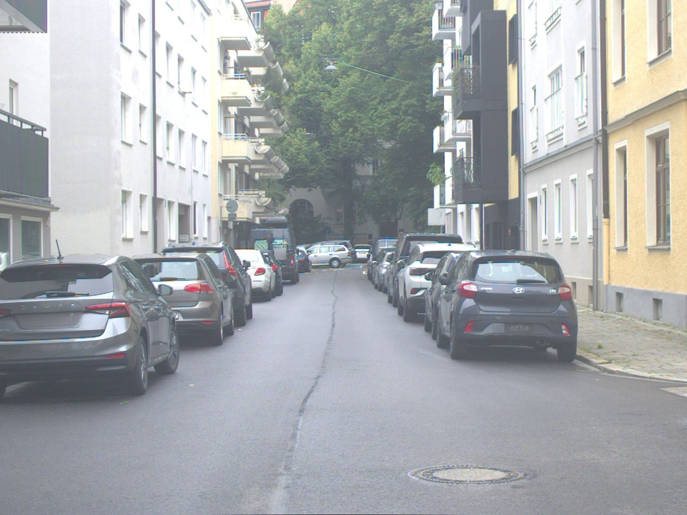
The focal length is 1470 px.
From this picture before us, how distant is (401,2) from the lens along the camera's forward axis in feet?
252

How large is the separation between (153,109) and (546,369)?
29067mm

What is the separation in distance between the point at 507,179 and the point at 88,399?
33.5 meters

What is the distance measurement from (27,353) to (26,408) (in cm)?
53

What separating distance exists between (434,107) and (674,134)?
52.7 metres

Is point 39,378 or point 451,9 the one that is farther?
point 451,9

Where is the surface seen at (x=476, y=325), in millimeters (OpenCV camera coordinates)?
(1759, 900, 19457)

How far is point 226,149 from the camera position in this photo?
67.4 meters

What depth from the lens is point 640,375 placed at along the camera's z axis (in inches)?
684

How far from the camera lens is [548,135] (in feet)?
133

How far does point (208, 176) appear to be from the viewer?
59638mm

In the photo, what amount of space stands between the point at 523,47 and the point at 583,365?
94.0 feet

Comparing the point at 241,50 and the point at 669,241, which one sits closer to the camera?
the point at 669,241

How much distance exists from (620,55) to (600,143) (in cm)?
264

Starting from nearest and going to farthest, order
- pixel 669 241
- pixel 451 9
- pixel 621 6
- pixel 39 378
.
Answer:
1. pixel 39 378
2. pixel 669 241
3. pixel 621 6
4. pixel 451 9

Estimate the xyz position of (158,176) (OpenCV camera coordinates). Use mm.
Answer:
(-5949, -2602, 47256)

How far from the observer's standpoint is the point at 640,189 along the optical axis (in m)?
29.6

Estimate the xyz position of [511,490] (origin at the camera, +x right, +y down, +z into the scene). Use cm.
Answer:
(101, 140, 890)

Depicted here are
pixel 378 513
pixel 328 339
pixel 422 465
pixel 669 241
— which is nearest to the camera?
pixel 378 513

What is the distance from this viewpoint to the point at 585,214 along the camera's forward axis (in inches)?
1385

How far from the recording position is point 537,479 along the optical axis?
9195 mm

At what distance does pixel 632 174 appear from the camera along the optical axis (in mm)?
29756

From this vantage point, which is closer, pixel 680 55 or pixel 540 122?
pixel 680 55
